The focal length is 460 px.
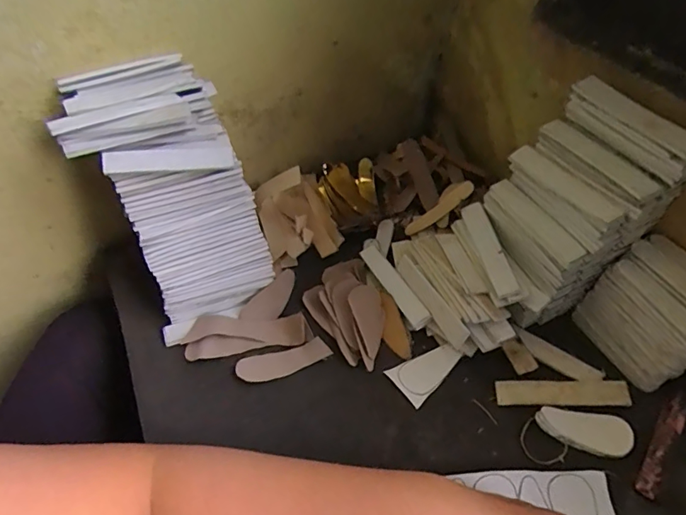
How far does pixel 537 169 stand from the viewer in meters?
0.425

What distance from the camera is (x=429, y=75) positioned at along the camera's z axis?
58.2 cm

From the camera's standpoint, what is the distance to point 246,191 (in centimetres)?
43.2

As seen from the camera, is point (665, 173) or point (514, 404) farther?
point (514, 404)

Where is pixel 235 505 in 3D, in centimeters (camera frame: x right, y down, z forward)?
(-6.7, 15.5, 28.1)

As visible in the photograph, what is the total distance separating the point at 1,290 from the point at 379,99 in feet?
1.654

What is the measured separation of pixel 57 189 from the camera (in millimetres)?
468

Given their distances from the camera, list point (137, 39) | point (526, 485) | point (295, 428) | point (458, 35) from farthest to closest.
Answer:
1. point (458, 35)
2. point (137, 39)
3. point (295, 428)
4. point (526, 485)

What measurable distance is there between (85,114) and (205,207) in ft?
0.401

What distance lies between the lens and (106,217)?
1.652ft

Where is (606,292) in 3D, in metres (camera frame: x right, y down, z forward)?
(0.227, 0.031, 0.408)

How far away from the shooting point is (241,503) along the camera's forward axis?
0.281 meters

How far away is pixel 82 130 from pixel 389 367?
0.330m

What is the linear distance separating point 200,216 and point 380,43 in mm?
292

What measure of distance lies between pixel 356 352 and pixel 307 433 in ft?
0.283

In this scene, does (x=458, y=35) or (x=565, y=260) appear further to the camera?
(x=458, y=35)

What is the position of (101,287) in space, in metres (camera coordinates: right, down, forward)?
(-0.295, 0.036, 0.555)

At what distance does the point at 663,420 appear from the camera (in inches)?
15.12

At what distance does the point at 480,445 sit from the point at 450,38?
0.439 meters

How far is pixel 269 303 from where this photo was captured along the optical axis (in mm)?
447

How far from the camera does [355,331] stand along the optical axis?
0.437 metres

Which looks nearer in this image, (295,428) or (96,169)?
(295,428)

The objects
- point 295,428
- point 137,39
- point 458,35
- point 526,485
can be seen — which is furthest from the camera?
point 458,35
